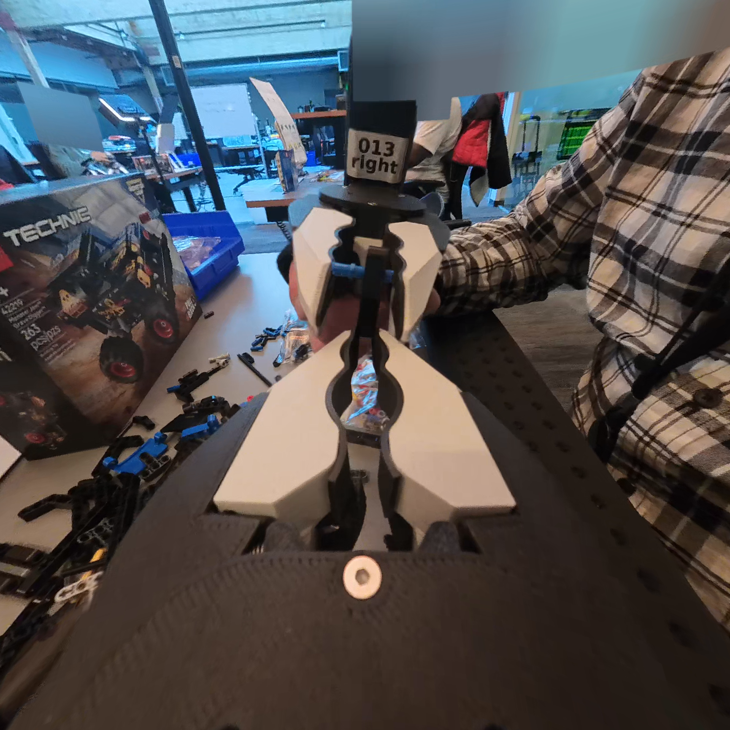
Would you say the plaid sleeve at column 553, row 237 sits under 170 millimeters away from the camera? Write 1 for yes and 0 for no.
0
Say the depth of the upright black beam at column 369, row 292. Give it in mm.
around 122 millimeters
Quick check: how far is the upright black beam at column 369, row 292 from the grey table at column 237, row 300? Give it in mm.
around 455 millimeters
Depth-wise, the blue bin at column 209, row 245 or the blue pin at column 347, row 270: which comes first?
the blue pin
Find the depth of the grey table at column 237, row 300. Give it in mm.
around 514 millimeters
